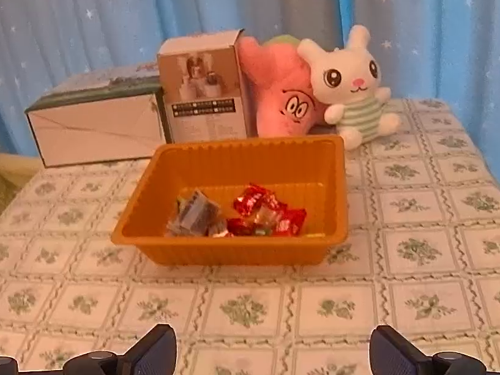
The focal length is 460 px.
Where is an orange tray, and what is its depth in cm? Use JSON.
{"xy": [303, 169], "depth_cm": 65.0}
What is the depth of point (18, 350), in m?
0.470
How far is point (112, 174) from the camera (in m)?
0.764
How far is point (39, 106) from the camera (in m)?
0.753
